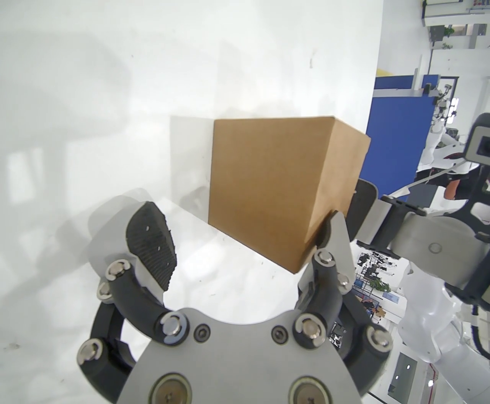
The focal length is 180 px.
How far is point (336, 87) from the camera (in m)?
0.25
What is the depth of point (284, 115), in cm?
18.5
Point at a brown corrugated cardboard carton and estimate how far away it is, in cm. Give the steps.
Position in the image: (281, 174)
Edges: (253, 249), (297, 118)
Size in the image = sqrt((297 - 253)^2 + (249 - 118)^2) = 138 px
Real size: about 8.3 cm
Distance from the camera = focal length * real size / size in the image = 180 * 8.3 / 138 = 10.8 cm
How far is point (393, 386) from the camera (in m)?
4.29
